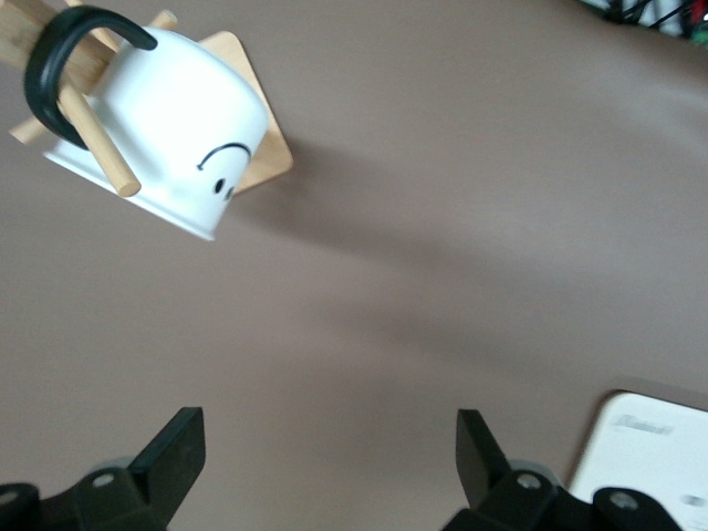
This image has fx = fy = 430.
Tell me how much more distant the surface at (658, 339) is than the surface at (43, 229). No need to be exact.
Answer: Around 0.10 metres deeper.
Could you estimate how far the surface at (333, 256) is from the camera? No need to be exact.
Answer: 0.53 metres, roughly.
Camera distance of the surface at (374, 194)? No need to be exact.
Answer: 0.52 metres from the camera.
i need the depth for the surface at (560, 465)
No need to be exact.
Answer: About 0.61 metres.
